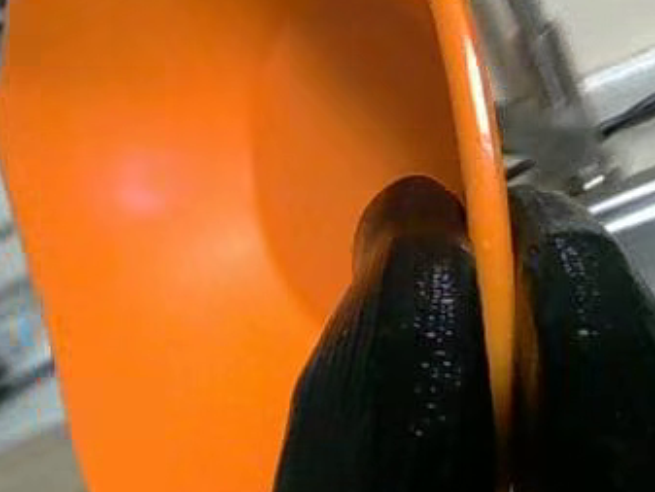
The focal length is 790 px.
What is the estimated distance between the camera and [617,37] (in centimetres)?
42.3

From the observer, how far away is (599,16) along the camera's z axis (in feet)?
1.37

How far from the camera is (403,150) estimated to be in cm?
13.2

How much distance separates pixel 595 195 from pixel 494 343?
1.099 ft

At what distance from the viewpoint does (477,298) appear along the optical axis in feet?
0.23

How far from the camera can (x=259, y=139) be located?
18.0 cm

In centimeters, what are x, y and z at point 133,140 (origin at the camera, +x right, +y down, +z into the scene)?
(-4.9, -2.7, 20.2)

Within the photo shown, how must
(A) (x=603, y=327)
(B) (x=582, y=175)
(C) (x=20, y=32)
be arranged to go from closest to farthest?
(A) (x=603, y=327) < (C) (x=20, y=32) < (B) (x=582, y=175)

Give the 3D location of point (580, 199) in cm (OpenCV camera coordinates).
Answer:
(12.9, -2.4, 38.9)

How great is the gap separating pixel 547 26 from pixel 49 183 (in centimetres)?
25.4

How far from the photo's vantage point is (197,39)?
6.93 inches

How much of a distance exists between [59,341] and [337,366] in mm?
156

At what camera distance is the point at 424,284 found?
68 millimetres

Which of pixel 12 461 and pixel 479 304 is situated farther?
pixel 12 461

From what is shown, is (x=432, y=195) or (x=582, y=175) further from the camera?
(x=582, y=175)

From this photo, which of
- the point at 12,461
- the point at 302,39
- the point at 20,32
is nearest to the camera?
the point at 302,39

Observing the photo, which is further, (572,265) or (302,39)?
(302,39)

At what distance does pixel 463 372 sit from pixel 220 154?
0.448ft

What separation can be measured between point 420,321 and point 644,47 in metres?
0.42

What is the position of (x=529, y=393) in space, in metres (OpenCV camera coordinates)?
(0.017, 0.013, 0.068)

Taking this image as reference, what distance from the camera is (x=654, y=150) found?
392 millimetres

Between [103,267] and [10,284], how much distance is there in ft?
1.11

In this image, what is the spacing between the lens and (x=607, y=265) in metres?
0.07
